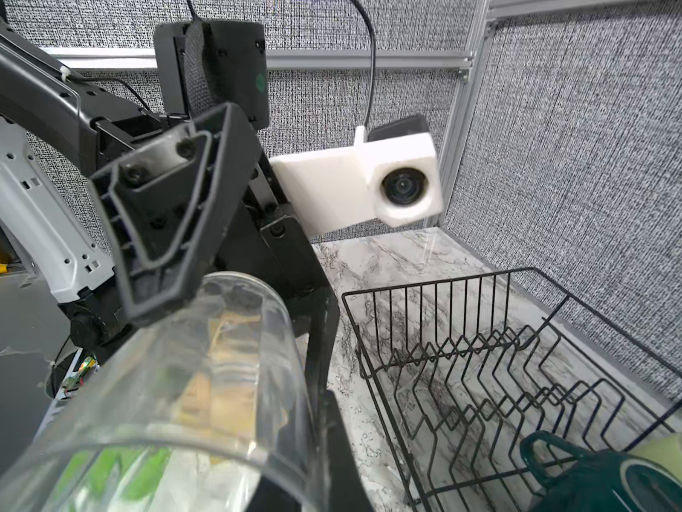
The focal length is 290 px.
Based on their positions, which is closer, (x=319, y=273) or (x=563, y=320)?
(x=319, y=273)

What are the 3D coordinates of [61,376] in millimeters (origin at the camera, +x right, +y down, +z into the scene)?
(-419, 169, 387)

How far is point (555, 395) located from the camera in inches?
17.94

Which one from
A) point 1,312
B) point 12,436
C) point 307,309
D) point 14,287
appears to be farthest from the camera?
point 14,287

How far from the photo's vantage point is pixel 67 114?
0.20 meters

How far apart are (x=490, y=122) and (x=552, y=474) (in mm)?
644

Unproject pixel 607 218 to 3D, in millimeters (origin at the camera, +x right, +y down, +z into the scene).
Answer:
(451, -61, 548)

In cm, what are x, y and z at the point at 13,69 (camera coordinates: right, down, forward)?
(-25.6, -13.6, 18.9)

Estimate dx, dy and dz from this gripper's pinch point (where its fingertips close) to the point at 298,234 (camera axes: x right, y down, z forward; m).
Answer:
(-0.011, -0.058, 0.056)

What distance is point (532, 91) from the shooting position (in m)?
0.62

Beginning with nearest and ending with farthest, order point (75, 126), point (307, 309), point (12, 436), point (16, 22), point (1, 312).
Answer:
point (307, 309)
point (75, 126)
point (12, 436)
point (16, 22)
point (1, 312)

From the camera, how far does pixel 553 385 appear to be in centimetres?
46.3

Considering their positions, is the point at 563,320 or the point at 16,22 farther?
the point at 563,320

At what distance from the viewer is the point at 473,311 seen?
58.8 cm

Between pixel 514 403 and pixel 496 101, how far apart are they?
0.59 metres

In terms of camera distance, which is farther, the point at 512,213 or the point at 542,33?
the point at 512,213

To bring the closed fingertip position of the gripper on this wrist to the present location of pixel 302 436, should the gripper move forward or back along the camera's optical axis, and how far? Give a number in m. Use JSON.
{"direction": "back", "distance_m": 0.021}

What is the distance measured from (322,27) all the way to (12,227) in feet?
1.97

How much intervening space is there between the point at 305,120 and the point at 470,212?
492mm

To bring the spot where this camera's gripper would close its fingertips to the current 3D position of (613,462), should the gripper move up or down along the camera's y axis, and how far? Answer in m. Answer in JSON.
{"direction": "down", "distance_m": 0.102}

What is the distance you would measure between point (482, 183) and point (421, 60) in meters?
0.32

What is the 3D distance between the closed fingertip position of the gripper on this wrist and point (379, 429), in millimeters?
344

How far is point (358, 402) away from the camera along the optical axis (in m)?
0.41

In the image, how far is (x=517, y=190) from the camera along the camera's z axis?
68.6 centimetres

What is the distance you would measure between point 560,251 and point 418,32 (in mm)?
523

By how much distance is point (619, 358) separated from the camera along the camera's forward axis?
0.55m

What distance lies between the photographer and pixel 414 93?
2.336 feet
